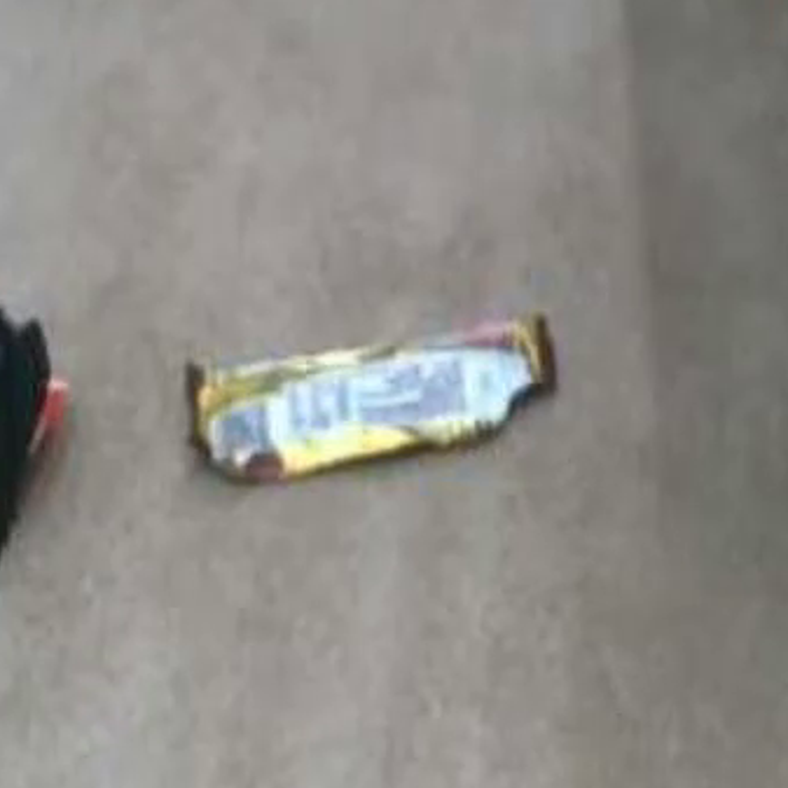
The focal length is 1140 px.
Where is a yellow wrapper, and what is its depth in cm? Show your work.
Location: (370, 398)
Endpoints: (193, 430), (553, 375)
Size in pixels = √((553 − 193)² + (430 − 375)²) = 364 px
Real size ≈ 20.1 cm
Distance = focal length × real size / size in pixels = 1140 × 20.1 / 364 = 63.0 cm
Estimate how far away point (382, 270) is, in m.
0.707
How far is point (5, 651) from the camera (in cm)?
56.4
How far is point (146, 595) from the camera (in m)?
0.577
